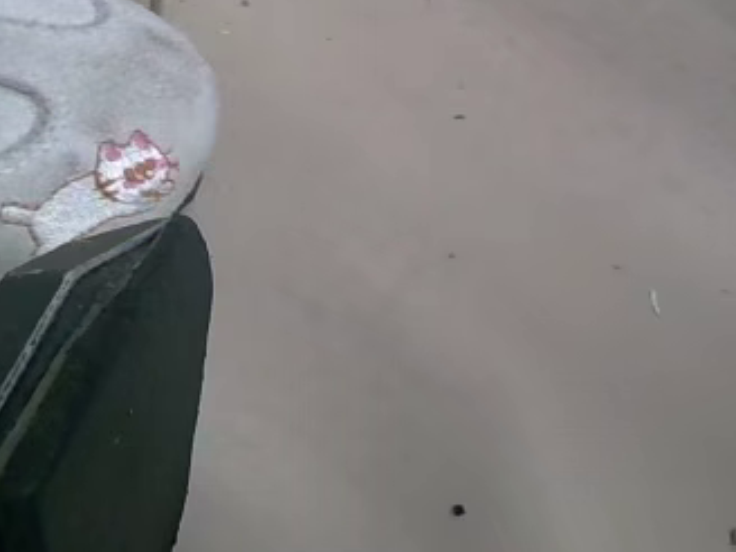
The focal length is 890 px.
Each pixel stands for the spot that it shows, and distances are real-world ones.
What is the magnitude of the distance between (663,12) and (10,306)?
245 millimetres

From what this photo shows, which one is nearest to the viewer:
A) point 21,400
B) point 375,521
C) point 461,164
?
point 21,400

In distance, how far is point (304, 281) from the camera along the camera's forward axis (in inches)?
6.71

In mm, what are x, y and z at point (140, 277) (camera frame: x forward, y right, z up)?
(80, -20, 0)

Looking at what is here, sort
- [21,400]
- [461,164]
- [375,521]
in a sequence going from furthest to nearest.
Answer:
[461,164] → [375,521] → [21,400]

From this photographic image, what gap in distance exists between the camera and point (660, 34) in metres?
0.259

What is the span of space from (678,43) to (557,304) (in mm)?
120

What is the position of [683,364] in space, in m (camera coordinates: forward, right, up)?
(0.179, 0.064, -0.018)

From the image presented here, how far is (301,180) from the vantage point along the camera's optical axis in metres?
0.186

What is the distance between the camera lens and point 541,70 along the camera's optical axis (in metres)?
0.233

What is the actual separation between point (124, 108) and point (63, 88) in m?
0.011

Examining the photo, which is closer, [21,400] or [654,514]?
[21,400]

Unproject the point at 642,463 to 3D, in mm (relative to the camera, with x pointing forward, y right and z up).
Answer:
(163, 50, -34)

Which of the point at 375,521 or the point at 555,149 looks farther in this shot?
the point at 555,149

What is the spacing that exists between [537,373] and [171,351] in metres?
0.098

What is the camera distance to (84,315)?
0.236 ft

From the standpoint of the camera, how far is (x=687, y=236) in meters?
0.204

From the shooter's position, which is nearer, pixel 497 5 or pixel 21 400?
pixel 21 400

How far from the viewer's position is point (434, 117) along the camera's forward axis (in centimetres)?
21.0

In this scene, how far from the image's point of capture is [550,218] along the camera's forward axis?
198mm

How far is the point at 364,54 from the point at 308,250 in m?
0.066

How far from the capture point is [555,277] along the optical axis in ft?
0.612

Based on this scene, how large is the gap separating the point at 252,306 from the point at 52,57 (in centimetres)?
5.9
